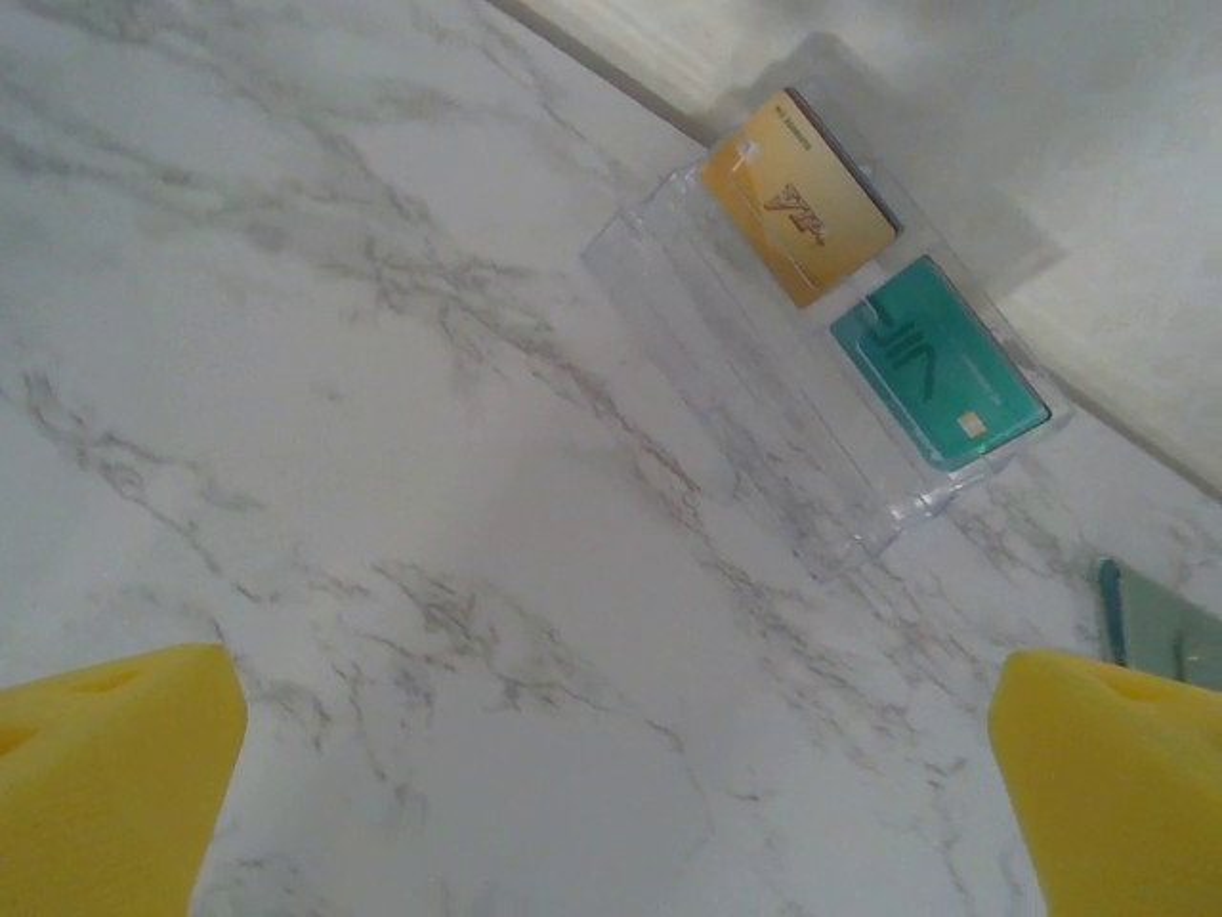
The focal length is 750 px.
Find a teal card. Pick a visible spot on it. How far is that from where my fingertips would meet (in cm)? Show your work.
Where the fingertips would meet: pixel (616, 688), depth ~ 9.5 cm
Teal card: pixel (940, 363), depth ~ 33.7 cm
Ahead = object depth - fingertip depth = 33.7 - 9.5 = 24.2 cm
Right of the fingertips ~ 14.9 cm
Down from the fingertips ~ -7.1 cm
Total distance = sqrt(ahead**2 + right**2 + down**2) = sqrt(24.2**2 + 14.9**2 + (-7.1)**2) = 29.3 cm
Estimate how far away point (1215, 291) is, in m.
0.47
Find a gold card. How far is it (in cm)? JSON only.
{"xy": [799, 197], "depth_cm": 34.3}
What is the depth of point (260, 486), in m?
0.25
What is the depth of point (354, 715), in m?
0.23
